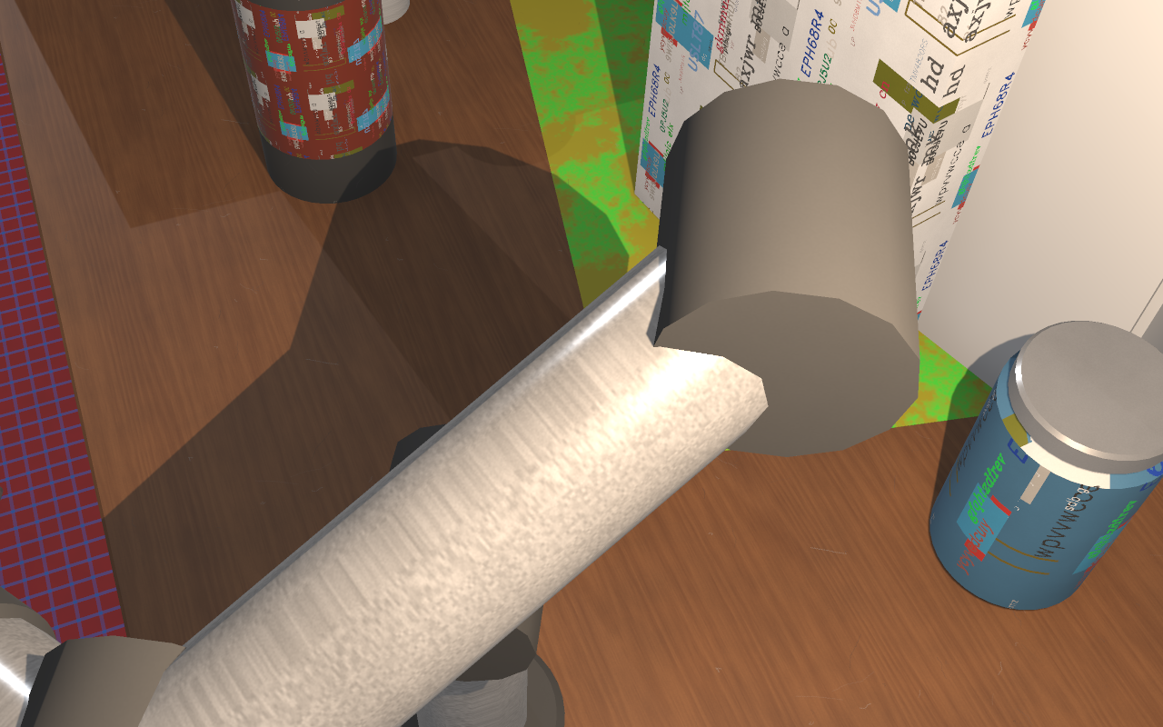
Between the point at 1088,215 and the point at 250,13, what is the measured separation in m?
0.47

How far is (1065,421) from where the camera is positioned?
1.890 feet

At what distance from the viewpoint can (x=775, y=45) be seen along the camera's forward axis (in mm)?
655

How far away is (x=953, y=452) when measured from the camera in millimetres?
743

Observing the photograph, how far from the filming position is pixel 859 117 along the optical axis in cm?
32.5

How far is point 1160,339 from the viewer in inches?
28.24

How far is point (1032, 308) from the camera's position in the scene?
2.335ft

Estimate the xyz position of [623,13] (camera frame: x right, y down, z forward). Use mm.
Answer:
(32, -268, 974)

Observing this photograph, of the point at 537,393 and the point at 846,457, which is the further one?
the point at 846,457

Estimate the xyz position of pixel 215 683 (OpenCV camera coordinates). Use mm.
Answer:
(-87, 76, 303)

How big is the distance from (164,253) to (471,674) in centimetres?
44.5

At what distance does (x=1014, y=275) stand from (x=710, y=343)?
460mm

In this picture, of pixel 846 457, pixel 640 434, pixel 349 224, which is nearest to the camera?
pixel 640 434

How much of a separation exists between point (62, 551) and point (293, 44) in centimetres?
117.3

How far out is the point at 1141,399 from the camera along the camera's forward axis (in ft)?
1.92

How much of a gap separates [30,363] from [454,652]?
5.746 ft

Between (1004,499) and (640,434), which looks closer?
(640,434)

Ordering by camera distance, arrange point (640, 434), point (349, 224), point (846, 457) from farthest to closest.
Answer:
point (349, 224) → point (846, 457) → point (640, 434)

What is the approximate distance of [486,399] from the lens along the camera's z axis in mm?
319

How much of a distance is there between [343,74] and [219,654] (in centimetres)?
52.1

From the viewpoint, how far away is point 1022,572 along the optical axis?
648 mm

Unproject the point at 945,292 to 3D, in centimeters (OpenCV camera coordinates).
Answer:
(21.7, -4.3, 76.0)

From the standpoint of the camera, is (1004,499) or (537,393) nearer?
(537,393)
